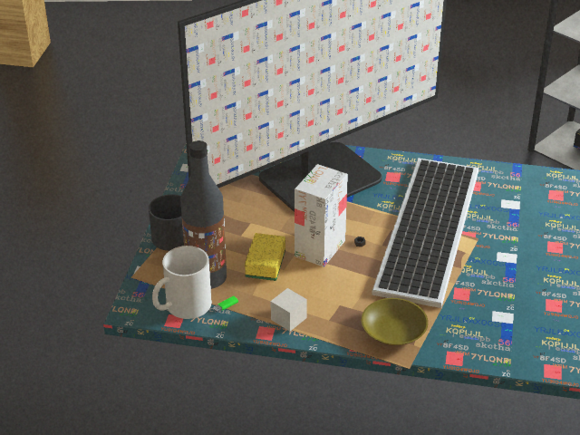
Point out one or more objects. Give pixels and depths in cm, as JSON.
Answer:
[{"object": "mug", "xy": [166, 222], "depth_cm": 218.5}, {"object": "box", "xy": [320, 215], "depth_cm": 211.7}]

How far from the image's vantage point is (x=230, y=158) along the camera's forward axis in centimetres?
221.6

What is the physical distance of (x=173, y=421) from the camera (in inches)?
110.51

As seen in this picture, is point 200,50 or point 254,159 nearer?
point 200,50

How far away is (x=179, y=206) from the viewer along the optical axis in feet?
7.397

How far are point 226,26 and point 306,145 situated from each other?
375 mm

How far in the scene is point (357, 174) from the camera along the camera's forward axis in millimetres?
2405

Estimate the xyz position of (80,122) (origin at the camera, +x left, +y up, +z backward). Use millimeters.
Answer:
(697, 315, -3820)

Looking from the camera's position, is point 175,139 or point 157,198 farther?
point 175,139

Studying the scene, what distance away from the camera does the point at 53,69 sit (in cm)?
408.4

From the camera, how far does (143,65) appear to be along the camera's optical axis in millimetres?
4101

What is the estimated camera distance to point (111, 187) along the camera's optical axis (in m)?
3.545

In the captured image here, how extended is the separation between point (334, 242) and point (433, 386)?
0.837 metres

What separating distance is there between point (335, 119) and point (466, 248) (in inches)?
14.73

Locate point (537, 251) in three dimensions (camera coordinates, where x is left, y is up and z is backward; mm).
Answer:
(-480, -66, -2227)

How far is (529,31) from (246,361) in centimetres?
197.1

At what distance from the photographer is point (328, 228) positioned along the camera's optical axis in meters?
2.148

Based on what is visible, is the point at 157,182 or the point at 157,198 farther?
the point at 157,182
